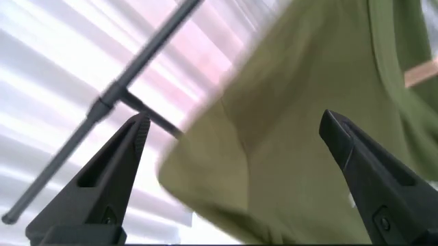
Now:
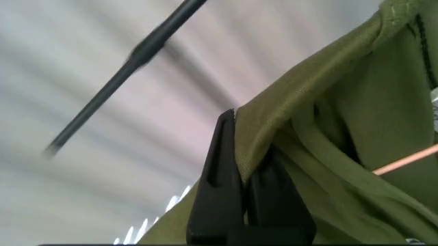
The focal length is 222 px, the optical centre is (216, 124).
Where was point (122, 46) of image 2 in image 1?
[82, 103]
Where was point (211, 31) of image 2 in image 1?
[169, 78]
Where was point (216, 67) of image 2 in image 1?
[179, 110]
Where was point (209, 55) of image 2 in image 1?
[171, 99]
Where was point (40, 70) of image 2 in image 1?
out of view
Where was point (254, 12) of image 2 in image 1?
[206, 57]
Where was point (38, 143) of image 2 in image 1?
out of view
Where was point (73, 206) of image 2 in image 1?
out of view
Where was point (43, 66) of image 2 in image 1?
out of view
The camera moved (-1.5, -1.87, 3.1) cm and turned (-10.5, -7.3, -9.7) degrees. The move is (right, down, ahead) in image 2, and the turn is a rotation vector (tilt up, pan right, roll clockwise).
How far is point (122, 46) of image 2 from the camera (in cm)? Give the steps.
In image 1: (82, 103)
Lens distortion: small
Without the rotation = (82, 103) rotated by (10.5, 7.3, 9.7) degrees = (122, 44)
Parallax in y = 44 - 46 = -2 px, too small to triangulate
Depth by eye ~ 101.6 cm
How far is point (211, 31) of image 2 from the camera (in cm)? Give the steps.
In image 1: (169, 78)
Lens distortion: small
Without the rotation = (169, 78) rotated by (10.5, 7.3, 9.7) degrees = (208, 29)
Parallax in x = 208 - 211 = -3 px, too small to triangulate
Depth by eye ~ 107.7 cm
